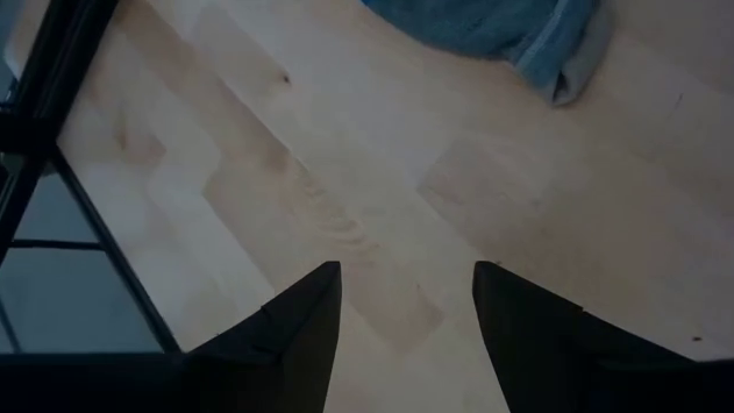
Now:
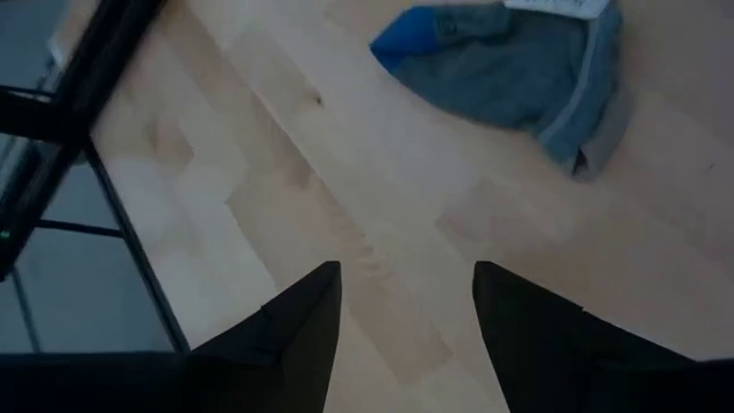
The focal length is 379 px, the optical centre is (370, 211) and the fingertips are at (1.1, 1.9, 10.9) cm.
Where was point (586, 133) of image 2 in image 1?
[567, 51]
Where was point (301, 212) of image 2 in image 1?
[279, 195]
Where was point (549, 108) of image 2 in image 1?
[528, 31]
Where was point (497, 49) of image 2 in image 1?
out of view
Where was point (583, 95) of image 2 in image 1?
[559, 15]
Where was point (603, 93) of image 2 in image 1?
[584, 10]
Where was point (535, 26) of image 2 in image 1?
out of view
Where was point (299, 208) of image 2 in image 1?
[276, 191]
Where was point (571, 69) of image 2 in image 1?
out of view
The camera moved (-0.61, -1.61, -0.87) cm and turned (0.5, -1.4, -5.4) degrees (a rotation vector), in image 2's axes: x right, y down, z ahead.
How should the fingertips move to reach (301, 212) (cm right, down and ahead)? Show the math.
Same point in image 1: (279, 195)
Lens distortion: small
Corrected for the turn = (279, 195) rotated by (-0.5, 1.4, 5.4) degrees = (291, 190)
Parallax in y = 190 − 212 = -22 px
Pixels from centre = 190 − 211 = -21 px
Depth = (focal length × move down − pixels from centre × move ahead) ÷ parallax = (379 × (-1.61) − (-21) × (-0.87)) ÷ (-22) = (-610.19 − 18.27) ÷ (-22) = -628.46 ÷ (-22) = 28.6 cm
Right of the camera = (x − centre x) × depth ÷ focal length = (301 − 370) × 28.6 ÷ 379 = -5.2 cm
Down from the camera = (y − centre y) × depth ÷ focal length = (212 − 211) × 28.6 ÷ 379 = 0.1 cm
Offset = (right, down, depth) − fingertips = (-5.2, 0.1, 28.6) − (1.1, 1.9, 10.9) = (-6.3, -1.8, 17.7) cm
Would closing now pinch that exact spot? no
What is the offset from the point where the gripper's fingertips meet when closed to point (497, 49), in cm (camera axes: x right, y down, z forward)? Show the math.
Same point in image 1: out of view, so can't triangulate
Depth ≈ 22.1 cm
Right of the camera = (x − centre x) × depth ÷ focal length = (497 − 370) × 22.1 ÷ 379 = 7.4 cm
Down from the camera = (y − centre y) × depth ÷ focal length = (49 − 211) × 22.1 ÷ 379 = -9.4 cm
Offset = (right, down, depth) − fingertips = (7.4, -9.4, 22.1) − (1.1, 1.9, 10.9) = (6.3, -11.3, 11.2) cm
Would closing now pinch that exact spot? no
